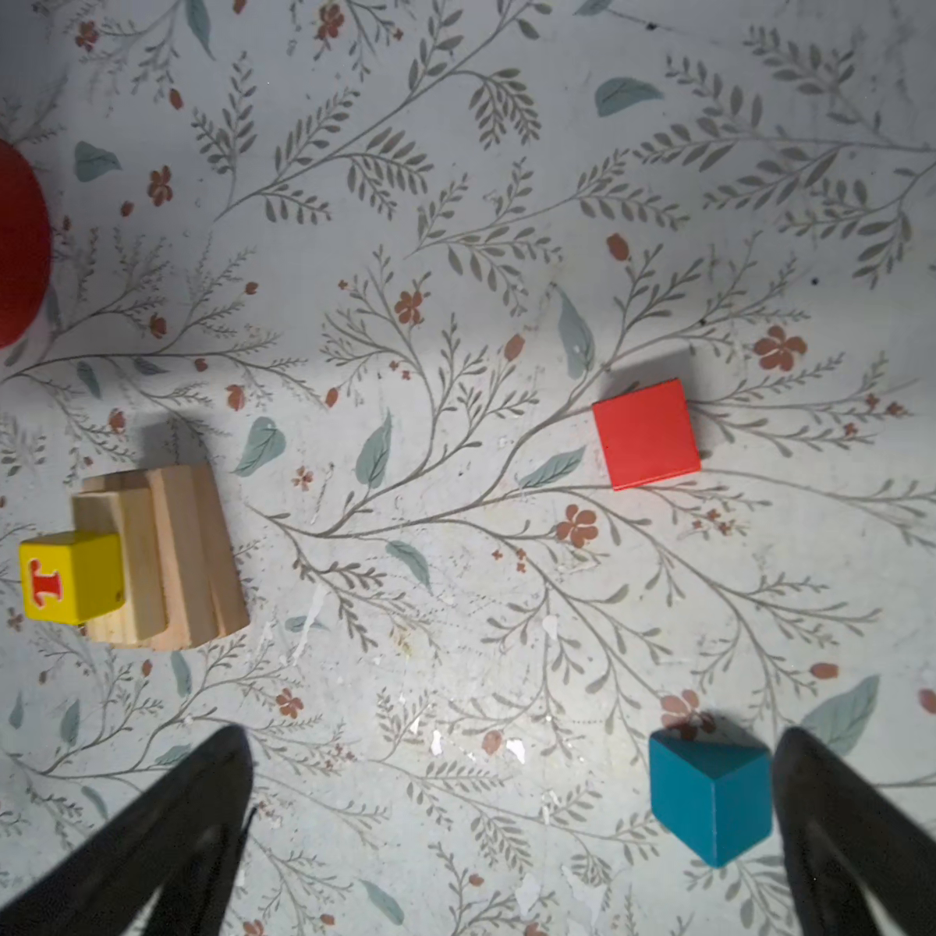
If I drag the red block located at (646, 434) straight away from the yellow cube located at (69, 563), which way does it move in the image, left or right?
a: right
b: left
a

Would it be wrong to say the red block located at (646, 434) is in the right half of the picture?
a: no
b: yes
a

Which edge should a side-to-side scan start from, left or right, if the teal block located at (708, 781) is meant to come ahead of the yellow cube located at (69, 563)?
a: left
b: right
b

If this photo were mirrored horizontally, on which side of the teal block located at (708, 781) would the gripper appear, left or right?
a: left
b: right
b

